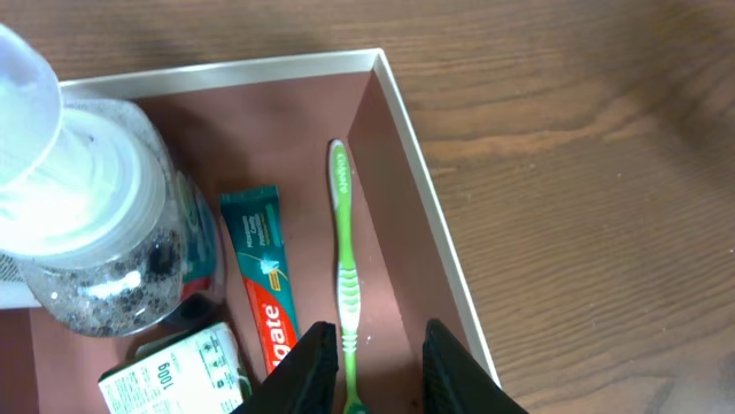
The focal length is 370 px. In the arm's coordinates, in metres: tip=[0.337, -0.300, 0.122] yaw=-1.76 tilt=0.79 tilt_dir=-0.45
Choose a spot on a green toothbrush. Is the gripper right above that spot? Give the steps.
Green toothbrush: pixel (340, 171)
Where the gripper would land: (312, 330)
Error right in the picture ≈ 0.012 m
Error up in the picture ≈ 0.097 m
Picture right, in the arm's axes = (cos(yaw), sin(yaw)) = (cos(-1.76), sin(-1.76)) = (-0.188, -0.982)
Picture up, in the arm's axes = (-sin(yaw), cos(yaw)) = (0.982, -0.188)
Move = error right × picture right + error up × picture up = 0.012 × (-0.188, -0.982) + 0.097 × (0.982, -0.188) = (0.093, -0.030) m
Target = tip + move = (0.337, -0.300) + (0.093, -0.030) = (0.430, -0.330) m
Length of the move = √(0.093² + (-0.030)²) = 0.098 m
Lined up (within 0.02 m)? 0.098 ≥ 0.02, so no
